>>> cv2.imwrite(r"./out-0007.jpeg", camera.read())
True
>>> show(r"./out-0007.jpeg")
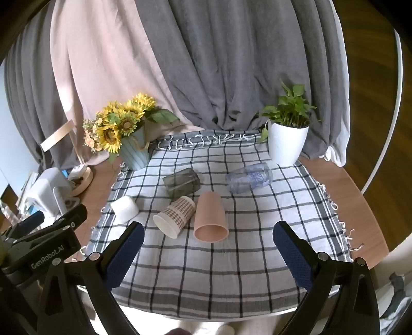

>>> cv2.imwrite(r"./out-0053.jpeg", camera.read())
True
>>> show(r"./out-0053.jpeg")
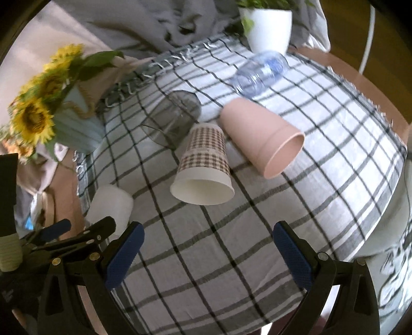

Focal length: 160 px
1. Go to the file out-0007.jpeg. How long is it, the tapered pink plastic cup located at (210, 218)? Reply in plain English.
Roughly 12.1 cm.
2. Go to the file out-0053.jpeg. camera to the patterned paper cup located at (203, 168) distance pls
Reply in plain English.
Looks like 16.0 cm.
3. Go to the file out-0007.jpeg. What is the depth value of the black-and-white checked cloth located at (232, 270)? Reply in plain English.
It's about 28.6 cm away.
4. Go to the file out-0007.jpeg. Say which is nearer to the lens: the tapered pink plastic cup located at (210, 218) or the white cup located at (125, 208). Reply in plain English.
The tapered pink plastic cup, by the look of it.
